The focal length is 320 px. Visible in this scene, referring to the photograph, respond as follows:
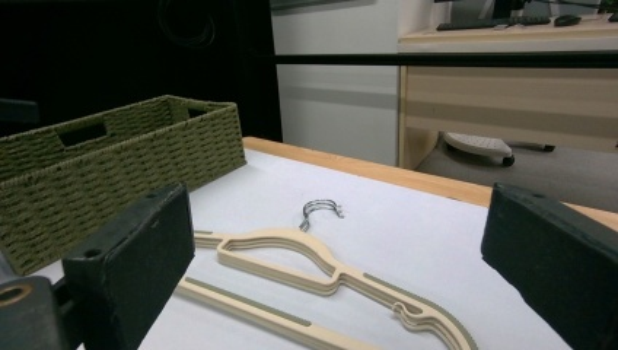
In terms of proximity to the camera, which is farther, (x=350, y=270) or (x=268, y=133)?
(x=268, y=133)

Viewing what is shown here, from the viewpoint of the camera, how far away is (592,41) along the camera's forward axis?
104.5 centimetres

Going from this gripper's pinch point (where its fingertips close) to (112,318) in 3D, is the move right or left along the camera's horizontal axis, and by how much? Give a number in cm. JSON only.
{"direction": "left", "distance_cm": 4.6}

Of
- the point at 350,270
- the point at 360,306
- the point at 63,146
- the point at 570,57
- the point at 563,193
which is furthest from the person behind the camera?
the point at 563,193

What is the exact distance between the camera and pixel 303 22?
1.588 metres

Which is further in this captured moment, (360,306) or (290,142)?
(290,142)

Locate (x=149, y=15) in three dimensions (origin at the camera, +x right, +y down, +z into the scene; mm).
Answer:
(-580, -581, 1146)

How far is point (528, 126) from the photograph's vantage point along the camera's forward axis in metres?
1.275

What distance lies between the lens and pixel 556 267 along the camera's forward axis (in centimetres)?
7.2

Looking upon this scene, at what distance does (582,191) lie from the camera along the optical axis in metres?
1.486

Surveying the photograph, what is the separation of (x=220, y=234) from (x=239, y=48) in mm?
1263

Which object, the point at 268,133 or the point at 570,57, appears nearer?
the point at 570,57

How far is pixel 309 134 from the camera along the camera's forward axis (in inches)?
74.15

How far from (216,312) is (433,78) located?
140.8cm

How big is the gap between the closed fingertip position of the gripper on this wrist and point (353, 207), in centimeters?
35.5

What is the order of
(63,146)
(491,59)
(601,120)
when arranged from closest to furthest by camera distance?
1. (63,146)
2. (491,59)
3. (601,120)

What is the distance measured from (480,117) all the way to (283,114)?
1056 mm

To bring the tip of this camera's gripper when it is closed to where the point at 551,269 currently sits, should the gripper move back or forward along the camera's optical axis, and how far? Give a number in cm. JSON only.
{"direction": "back", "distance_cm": 3.9}

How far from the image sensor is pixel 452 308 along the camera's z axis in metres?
0.293

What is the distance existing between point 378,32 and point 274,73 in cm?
55.6

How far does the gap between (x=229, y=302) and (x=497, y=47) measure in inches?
52.35

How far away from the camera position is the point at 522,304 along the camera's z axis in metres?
0.290

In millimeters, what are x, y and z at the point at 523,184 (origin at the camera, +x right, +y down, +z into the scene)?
(1091, 50, 1593)

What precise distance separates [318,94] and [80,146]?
1282 mm

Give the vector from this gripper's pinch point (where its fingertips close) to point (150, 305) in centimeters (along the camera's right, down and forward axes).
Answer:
(-4.5, 2.3, -4.1)

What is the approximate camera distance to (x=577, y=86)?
3.708 ft

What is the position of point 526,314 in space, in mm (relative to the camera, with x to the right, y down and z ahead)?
(194, 124, 279)
